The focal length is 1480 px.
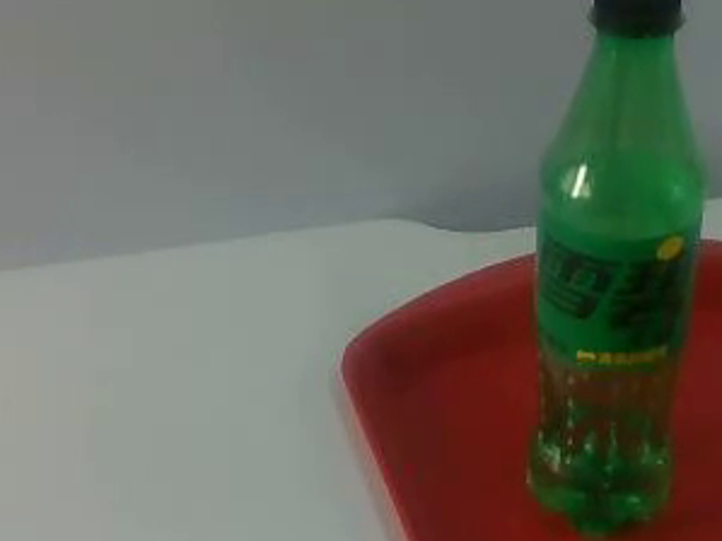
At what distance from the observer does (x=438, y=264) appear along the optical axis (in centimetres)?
78.0

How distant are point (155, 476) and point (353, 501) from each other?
89 mm

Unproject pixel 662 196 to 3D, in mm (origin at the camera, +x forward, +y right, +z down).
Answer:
(516, 105, -26)

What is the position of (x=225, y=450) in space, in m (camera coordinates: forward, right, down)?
(0.666, -0.061, 0.080)

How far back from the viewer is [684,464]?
2.105 feet

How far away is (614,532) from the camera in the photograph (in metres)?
0.608

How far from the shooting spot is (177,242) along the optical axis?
800 mm

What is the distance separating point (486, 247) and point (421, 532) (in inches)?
8.80

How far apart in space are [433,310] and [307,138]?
0.417 ft

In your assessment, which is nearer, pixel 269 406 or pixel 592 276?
pixel 592 276

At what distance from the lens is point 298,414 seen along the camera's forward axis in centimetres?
68.5

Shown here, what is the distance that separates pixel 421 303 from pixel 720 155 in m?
0.233

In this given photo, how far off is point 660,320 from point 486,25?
266mm

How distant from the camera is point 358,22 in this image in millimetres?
747

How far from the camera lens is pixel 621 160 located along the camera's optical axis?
1.683 ft

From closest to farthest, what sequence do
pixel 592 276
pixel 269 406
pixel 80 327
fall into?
1. pixel 592 276
2. pixel 269 406
3. pixel 80 327

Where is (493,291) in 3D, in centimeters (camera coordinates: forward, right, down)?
(71.4, 6.4, 0.9)

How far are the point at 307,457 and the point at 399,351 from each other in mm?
75

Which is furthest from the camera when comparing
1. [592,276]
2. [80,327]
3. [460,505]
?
[80,327]

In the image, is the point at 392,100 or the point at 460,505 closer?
the point at 460,505

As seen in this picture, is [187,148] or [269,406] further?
[187,148]

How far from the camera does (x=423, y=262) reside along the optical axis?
782 millimetres

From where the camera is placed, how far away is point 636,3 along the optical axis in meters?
0.483
